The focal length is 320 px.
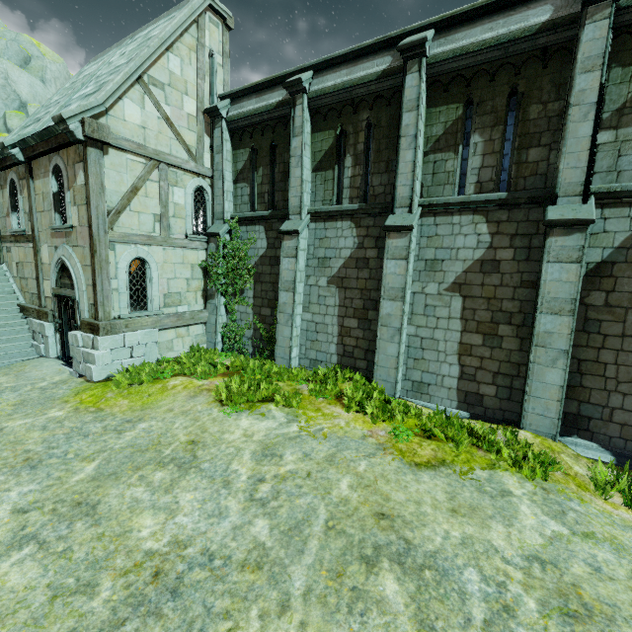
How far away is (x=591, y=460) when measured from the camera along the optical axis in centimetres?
686

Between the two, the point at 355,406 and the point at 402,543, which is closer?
the point at 402,543

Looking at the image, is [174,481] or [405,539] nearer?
[405,539]

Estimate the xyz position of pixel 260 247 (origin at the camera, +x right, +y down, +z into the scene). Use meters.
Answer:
(-2.13, -2.62, 12.06)

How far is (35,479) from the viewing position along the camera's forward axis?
5.54 metres

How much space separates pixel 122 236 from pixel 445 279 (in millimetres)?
9894

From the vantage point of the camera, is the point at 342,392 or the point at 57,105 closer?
the point at 342,392

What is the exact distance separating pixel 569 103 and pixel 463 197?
8.61 feet

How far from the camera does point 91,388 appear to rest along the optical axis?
9.35m

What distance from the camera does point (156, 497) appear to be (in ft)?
17.1

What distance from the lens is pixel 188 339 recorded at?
12312 millimetres

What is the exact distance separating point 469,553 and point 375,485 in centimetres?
156

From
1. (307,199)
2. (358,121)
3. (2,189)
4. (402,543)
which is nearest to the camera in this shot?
(402,543)

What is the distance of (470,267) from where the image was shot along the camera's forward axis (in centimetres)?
834

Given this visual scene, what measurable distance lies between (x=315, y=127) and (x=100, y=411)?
10.5m

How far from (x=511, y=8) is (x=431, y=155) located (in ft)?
11.1

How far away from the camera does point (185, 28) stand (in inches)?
428

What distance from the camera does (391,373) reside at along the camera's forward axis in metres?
9.01

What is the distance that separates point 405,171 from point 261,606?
9412 mm

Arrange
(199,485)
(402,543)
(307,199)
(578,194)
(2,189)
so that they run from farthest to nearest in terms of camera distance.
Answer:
1. (2,189)
2. (307,199)
3. (578,194)
4. (199,485)
5. (402,543)

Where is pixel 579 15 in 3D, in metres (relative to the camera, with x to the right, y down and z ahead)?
(5.54, -6.33, 6.65)

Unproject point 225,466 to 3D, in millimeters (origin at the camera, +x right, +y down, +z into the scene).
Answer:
(-1690, 2817, 5910)

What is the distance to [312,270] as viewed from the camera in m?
10.9
